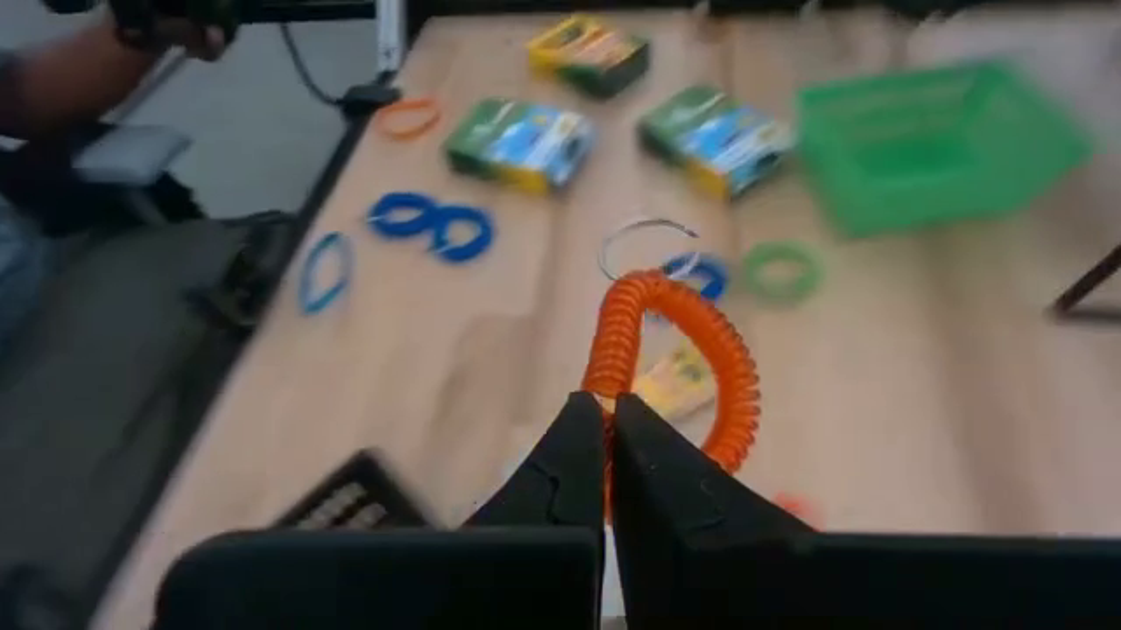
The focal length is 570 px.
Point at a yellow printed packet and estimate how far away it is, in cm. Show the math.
Location: (671, 378)
Endpoints: (658, 360), (696, 410)
Apparent size = √((696 - 658)² + (410 - 360)²) = 63 px
Physical size ≈ 3.6 cm
Distance from the camera = focal length × physical size / apparent size = 570 × 3.6 / 63 = 32.6 cm
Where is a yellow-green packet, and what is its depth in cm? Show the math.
Location: (589, 49)
Endpoints: (538, 34), (641, 74)
Apparent size = √((641 - 538)² + (74 - 34)²) = 110 px
Physical size ≈ 11.0 cm
Distance from the camera = focal length × physical size / apparent size = 570 × 11.0 / 110 = 57.0 cm
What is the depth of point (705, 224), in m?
0.420
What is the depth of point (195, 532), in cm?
32.4
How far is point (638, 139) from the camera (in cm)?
47.6
